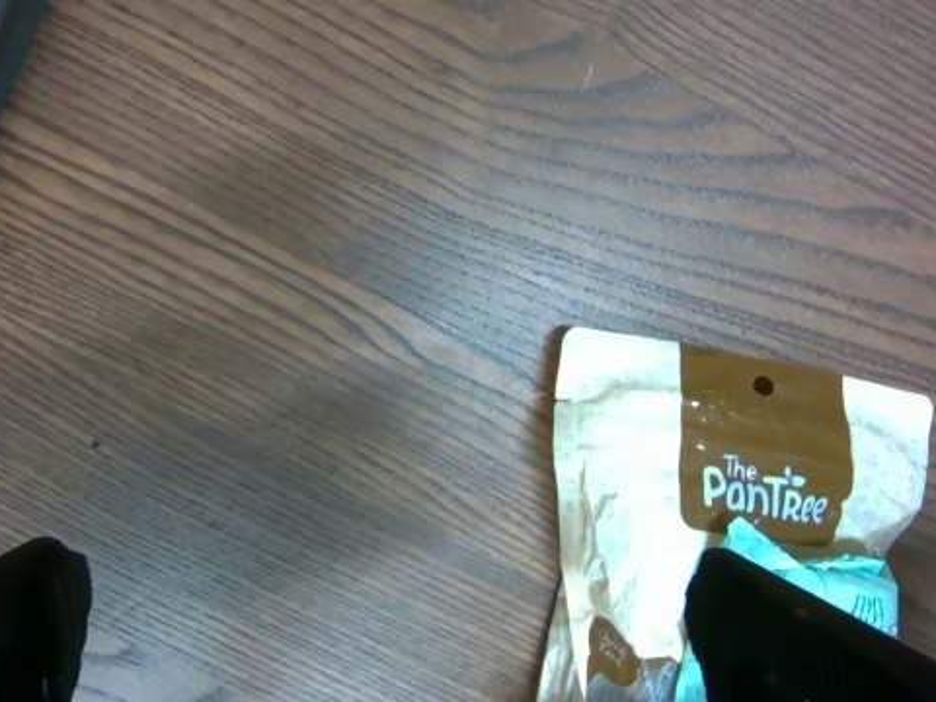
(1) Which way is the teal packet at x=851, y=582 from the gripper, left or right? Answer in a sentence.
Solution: In the photo, the teal packet at x=851, y=582 is found to the right of the gripper.
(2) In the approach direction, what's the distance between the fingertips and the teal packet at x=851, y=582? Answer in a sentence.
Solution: Counting only the direction the gripper points, the teal packet at x=851, y=582 is ahead of the jaw tips by 0.101 m.
